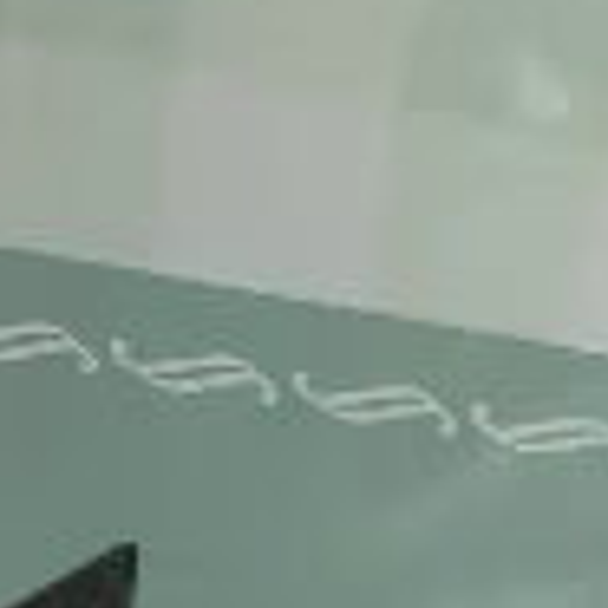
Checking: how far is point <519, 598> from point <506, 114> (cm)? Leave out the unit.
10.7
How far off is point <232, 578> from point <271, 532> (cm)? Leave out the unit.
1.4
From where this photo was taken, how far away is point <29, 199> (cm)? Leave out the unit.
28.8
what is distance between point <604, 388> and point <186, 565>
[cm] Leave out the unit.
9.6
distance from camera to point <186, 565> (cm)? Leave out the unit.
31.9
Estimate the distance between the camera and point <519, 598>. [cm] Leave out the unit.
31.7
Point <232, 578> is how far from the camera (cm)? Leave out the unit.
31.9
